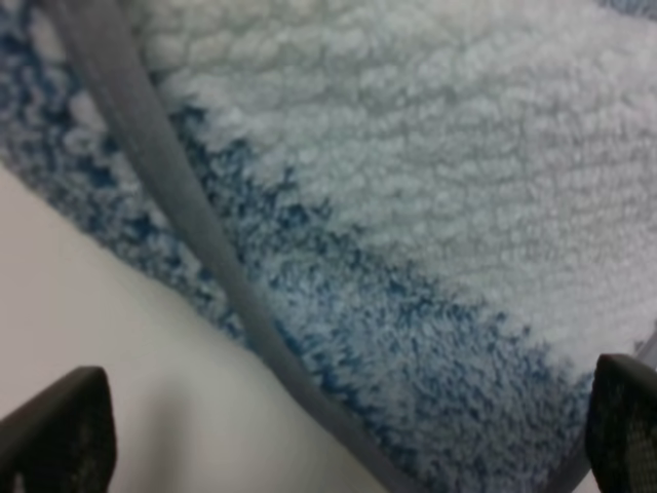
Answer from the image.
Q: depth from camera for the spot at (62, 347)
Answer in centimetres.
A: 14.0cm
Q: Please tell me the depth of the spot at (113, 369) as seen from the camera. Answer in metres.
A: 0.142m
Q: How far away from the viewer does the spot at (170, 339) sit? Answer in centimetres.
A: 14.3cm
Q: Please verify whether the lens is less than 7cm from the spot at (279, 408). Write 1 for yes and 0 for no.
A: 0
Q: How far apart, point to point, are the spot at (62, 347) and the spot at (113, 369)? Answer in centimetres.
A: 1.2cm
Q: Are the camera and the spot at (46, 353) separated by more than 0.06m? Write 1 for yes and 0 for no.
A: 1
